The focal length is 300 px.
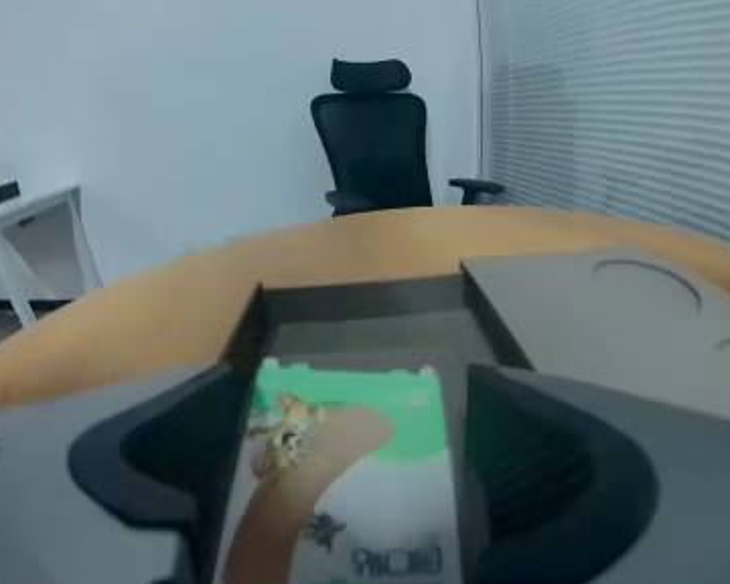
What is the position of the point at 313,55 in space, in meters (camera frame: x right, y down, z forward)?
(-0.193, -0.878, 0.922)

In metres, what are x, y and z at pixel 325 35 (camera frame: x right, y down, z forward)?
(-0.145, -0.950, 0.887)

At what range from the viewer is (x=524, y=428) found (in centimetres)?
6.7

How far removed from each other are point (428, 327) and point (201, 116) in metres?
1.244

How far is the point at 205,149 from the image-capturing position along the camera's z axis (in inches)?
41.44

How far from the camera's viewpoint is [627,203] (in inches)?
20.80

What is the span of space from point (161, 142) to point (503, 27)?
4.440ft

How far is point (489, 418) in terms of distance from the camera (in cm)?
8.3

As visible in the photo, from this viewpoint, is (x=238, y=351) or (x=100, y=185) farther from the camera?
(x=100, y=185)

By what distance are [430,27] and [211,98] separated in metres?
0.927

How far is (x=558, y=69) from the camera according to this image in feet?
1.869

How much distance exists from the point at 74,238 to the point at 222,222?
2.668 ft

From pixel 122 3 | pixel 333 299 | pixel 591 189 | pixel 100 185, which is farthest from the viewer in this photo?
pixel 100 185

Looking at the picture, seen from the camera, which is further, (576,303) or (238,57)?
(238,57)

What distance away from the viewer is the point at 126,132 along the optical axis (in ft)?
3.154

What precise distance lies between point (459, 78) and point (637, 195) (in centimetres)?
80.9

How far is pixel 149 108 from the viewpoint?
929 mm

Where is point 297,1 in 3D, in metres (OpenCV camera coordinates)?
(-0.252, -1.066, 0.802)

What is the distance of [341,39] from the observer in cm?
90.2

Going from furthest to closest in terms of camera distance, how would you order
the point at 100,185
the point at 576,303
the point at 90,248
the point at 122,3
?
the point at 90,248, the point at 100,185, the point at 122,3, the point at 576,303

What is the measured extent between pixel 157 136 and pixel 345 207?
926 mm

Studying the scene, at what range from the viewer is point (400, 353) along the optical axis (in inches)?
8.02

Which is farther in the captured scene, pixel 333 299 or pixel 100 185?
pixel 100 185
